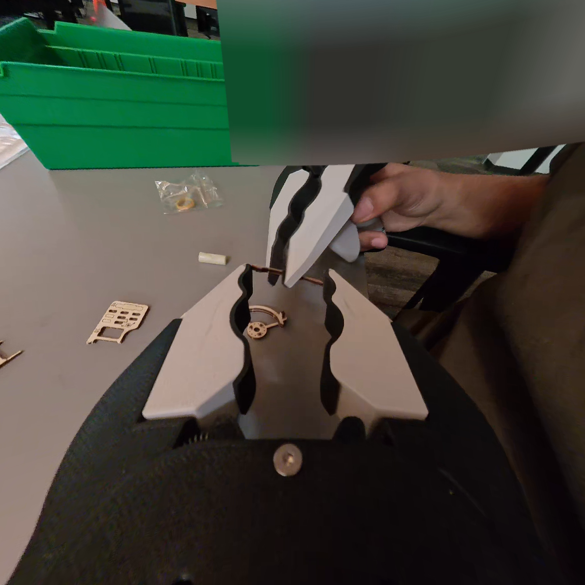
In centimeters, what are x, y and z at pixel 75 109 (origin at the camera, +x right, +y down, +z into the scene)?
(-22.9, -19.3, 25.9)

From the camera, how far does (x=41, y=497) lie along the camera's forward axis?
0.129 metres

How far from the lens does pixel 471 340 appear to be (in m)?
0.195

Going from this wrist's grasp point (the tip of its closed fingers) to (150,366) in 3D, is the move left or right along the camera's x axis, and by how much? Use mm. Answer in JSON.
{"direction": "left", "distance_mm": 43}

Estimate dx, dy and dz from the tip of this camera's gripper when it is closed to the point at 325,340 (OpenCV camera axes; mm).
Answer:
(28, 55, 54)

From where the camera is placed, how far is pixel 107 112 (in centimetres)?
26.9

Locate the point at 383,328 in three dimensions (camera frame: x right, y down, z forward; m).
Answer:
(0.033, 0.013, 0.090)

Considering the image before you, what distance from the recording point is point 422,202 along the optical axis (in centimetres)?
22.0

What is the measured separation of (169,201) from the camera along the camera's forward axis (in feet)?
0.947

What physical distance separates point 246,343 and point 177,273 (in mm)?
176

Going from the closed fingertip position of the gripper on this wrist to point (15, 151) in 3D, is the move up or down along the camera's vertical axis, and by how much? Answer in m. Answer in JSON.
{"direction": "up", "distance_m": 0.165}

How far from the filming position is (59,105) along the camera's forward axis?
25.3cm

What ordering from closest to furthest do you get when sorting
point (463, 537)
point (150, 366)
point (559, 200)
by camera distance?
point (463, 537) → point (150, 366) → point (559, 200)

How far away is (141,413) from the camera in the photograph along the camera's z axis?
0.203 ft

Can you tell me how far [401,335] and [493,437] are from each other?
0.036 meters

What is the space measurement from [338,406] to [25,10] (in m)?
2.964

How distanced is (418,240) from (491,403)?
0.623ft

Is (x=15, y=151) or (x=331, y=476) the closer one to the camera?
(x=331, y=476)

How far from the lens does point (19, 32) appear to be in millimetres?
303

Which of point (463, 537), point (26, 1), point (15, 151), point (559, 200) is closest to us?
point (463, 537)

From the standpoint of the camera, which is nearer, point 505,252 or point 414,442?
point 414,442

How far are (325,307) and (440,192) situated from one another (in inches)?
5.82

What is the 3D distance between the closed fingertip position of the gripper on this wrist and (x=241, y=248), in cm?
12.5

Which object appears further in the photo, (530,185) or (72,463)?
(530,185)

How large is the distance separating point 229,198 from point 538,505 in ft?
1.173

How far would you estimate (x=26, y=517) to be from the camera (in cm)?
12.3

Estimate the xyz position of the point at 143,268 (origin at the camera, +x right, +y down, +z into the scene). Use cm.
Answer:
(-13.8, -2.2, 22.7)
